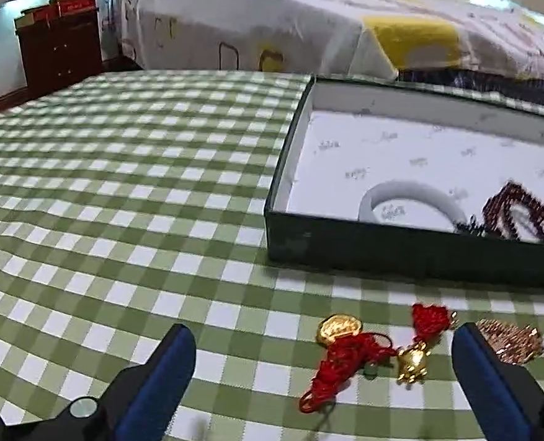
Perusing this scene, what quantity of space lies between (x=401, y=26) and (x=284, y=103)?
0.294 m

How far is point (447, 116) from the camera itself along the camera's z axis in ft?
1.100

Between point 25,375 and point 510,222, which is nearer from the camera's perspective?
point 25,375

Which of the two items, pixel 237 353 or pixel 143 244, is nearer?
pixel 237 353

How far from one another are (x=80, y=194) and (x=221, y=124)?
0.145 metres

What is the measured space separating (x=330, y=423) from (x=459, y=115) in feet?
1.028

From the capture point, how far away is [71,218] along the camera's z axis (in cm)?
24.1

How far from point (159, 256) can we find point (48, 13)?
2.083m

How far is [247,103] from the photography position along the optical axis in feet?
1.259

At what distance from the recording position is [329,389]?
0.467 feet

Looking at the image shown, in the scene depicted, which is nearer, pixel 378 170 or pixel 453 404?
pixel 453 404

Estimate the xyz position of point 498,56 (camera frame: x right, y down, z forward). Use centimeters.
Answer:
(47.9, -36.6, 67.0)

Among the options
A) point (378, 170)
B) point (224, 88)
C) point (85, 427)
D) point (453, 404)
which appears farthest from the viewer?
point (224, 88)

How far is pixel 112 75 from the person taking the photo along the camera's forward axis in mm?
563

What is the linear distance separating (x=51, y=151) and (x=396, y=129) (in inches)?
12.93

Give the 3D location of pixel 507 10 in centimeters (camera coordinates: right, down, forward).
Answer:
(102.7, -97.6, 129.6)

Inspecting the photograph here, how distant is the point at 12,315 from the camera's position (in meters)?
0.176

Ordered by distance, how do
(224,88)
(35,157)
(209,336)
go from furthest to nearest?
1. (224,88)
2. (35,157)
3. (209,336)

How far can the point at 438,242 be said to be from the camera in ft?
0.580

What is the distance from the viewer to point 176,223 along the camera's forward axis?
0.770 feet

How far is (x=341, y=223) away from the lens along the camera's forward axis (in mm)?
182

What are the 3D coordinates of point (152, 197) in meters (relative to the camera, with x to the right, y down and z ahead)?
(-0.084, -0.016, 0.257)

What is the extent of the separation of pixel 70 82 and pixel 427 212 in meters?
2.136
